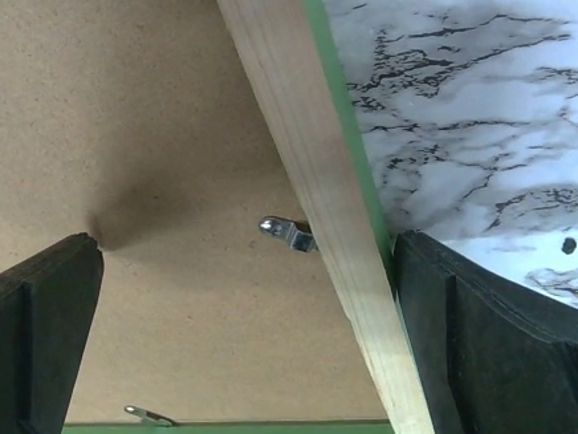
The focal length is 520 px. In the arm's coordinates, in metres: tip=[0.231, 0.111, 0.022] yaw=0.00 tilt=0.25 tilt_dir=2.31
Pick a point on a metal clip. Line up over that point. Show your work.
Metal clip: pixel (292, 231)
Where the gripper would land: (249, 234)
Offset right in the image ≈ 0.013 m
Offset up in the image ≈ 0.004 m
Image right, in the arm's axes = (cos(yaw), sin(yaw)) = (cos(0.00), sin(0.00)) = (1.000, 0.000)
Image up, in the arm's axes = (-sin(yaw), cos(yaw)) = (0.000, 1.000)
Move = offset right * image right + offset up * image up = 0.013 * (1.000, 0.000) + 0.004 * (0.000, 1.000) = (0.013, 0.004) m
New position = tip + move = (0.231, 0.111) + (0.013, 0.004) = (0.244, 0.115) m
Distance to move = sqrt(0.013^2 + 0.004^2) = 0.014 m
Already lined up (within 0.02 m)? 0.014 < 0.02, so yes
